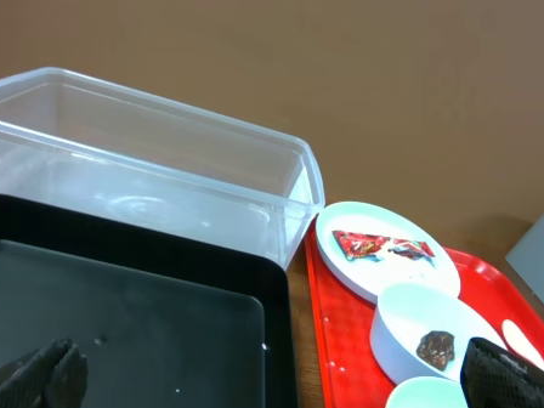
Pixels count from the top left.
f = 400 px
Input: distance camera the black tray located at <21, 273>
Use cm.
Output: The depth is 31.1 centimetres.
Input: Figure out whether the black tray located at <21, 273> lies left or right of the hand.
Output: Left.
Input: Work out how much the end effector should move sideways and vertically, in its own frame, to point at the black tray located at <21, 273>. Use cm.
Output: Shift 20.1 centimetres left and 10.4 centimetres down.
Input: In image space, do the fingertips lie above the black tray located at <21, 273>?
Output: No.
